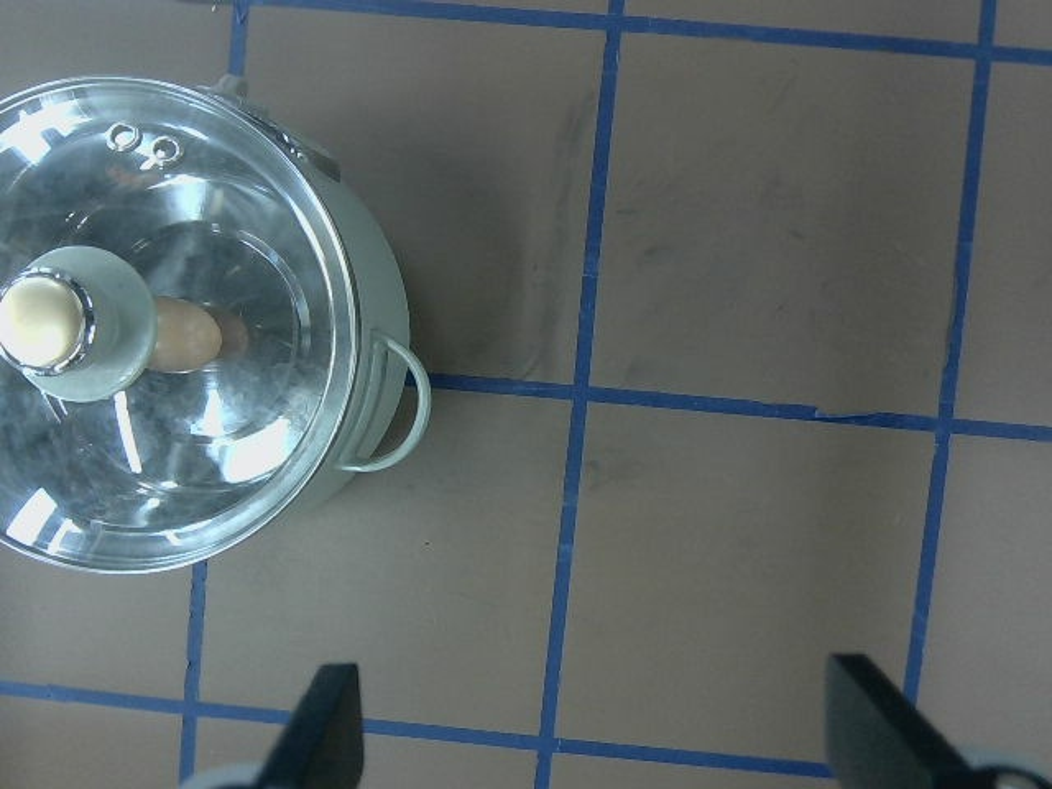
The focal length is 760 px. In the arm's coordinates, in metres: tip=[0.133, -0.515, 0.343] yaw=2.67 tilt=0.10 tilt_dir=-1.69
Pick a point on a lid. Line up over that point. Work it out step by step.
Lid: pixel (181, 336)
Spot straight below the gripper: (568, 482)
Error right in the picture ≈ -0.206 m
Error up in the picture ≈ 0.093 m
Picture right, in the arm's axes = (cos(yaw), sin(yaw)) = (cos(2.67), sin(2.67)) = (-0.891, 0.454)
Picture up, in the arm's axes = (-sin(yaw), cos(yaw)) = (-0.454, -0.891)
Move = error right × picture right + error up × picture up = -0.206 × (-0.891, 0.454) + 0.093 × (-0.454, -0.891) = (0.141, -0.176) m
New position = tip + move = (0.133, -0.515) + (0.141, -0.176) = (0.274, -0.691) m
Distance to move = √(0.141² + (-0.176)²) = 0.226 m
Lined up before moving (within 0.02 m)? 0.226 ≥ 0.02, so no
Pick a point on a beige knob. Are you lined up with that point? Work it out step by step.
Beige knob: pixel (41, 313)
Spot straight below the gripper: (568, 482)
Error right in the picture ≈ -0.213 m
Error up in the picture ≈ 0.096 m
Picture right, in the arm's axes = (cos(yaw), sin(yaw)) = (cos(2.67), sin(2.67)) = (-0.891, 0.454)
Picture up, in the arm's axes = (-sin(yaw), cos(yaw)) = (-0.454, -0.891)
Move = error right × picture right + error up × picture up = -0.213 × (-0.891, 0.454) + 0.096 × (-0.454, -0.891) = (0.146, -0.182) m
New position = tip + move = (0.133, -0.515) + (0.146, -0.182) = (0.279, -0.697) m
Distance to move = √(0.146² + (-0.182)²) = 0.233 m
Lined up (within 0.02 m)? 0.233 ≥ 0.02, so no
